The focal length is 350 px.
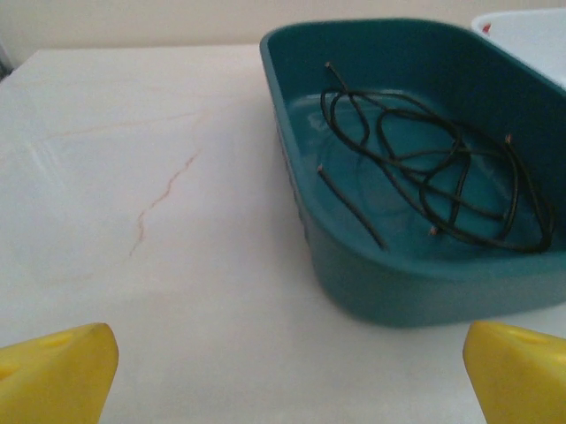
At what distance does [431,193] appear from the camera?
225 millimetres

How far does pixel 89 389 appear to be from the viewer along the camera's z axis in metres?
0.083

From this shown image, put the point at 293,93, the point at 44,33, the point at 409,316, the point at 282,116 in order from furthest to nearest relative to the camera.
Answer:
1. the point at 44,33
2. the point at 293,93
3. the point at 282,116
4. the point at 409,316

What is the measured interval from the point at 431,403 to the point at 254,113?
0.801ft

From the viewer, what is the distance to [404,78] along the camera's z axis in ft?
0.956

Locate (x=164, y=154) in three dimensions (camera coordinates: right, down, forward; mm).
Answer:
(-89, -43, 259)

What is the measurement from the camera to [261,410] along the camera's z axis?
0.138 metres

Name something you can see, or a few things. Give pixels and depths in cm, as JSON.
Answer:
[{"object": "white bin", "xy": [531, 35], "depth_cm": 30.8}]

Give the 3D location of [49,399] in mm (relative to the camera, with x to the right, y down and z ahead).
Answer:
(-48, 38, 70)

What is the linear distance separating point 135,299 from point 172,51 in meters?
0.323

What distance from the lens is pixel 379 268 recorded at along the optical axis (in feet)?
0.377

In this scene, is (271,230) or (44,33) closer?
(271,230)

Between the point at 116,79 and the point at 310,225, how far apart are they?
1.017 ft

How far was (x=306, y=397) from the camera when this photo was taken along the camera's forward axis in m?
0.142

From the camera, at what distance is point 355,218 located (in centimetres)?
20.9

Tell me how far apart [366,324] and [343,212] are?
72 millimetres

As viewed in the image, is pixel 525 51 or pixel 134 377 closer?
pixel 134 377

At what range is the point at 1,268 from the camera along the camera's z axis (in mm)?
186
